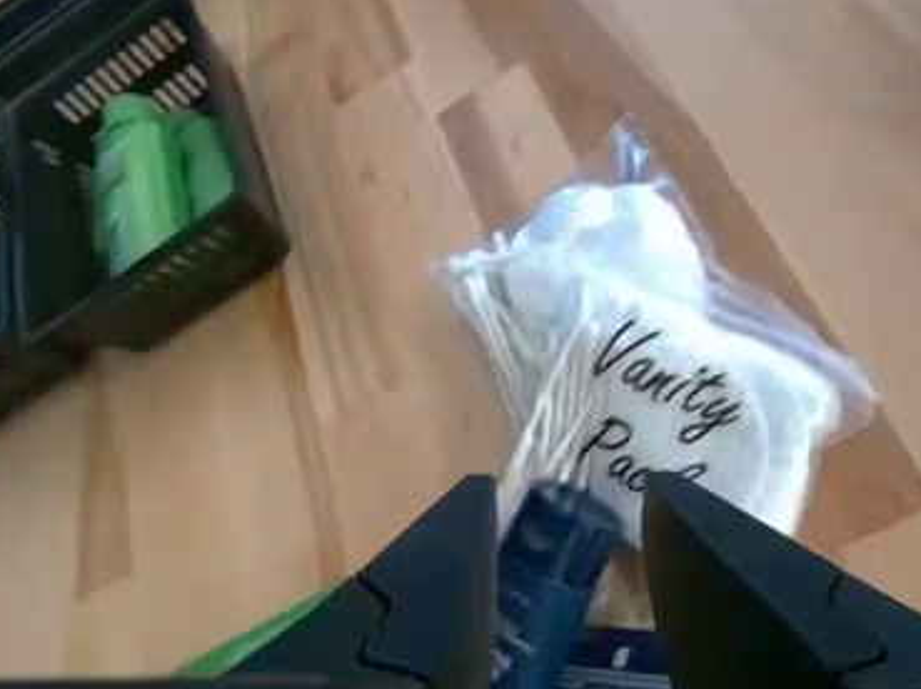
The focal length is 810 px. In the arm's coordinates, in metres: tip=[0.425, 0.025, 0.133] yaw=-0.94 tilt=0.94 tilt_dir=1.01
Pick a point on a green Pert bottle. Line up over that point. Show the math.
Green Pert bottle: pixel (143, 213)
Going straight down, the gripper lands at: (772, 643)
Gap right in the picture ≈ -0.214 m
Gap up in the picture ≈ 0.173 m
Picture right, in the arm's axes = (cos(yaw), sin(yaw)) = (cos(-0.94), sin(-0.94)) = (0.590, -0.808)
Picture up, in the arm's axes = (-sin(yaw), cos(yaw)) = (0.808, 0.590)
Move = gap right × picture right + gap up × picture up = -0.214 × (0.590, -0.808) + 0.173 × (0.808, 0.590) = (0.014, 0.275) m
New position = tip + move = (0.425, 0.025) + (0.014, 0.275) = (0.439, 0.300) m
Length of the move = √(0.014² + 0.275²) = 0.275 m
Lined up before moving (within 0.02 m)? 0.275 ≥ 0.02, so no
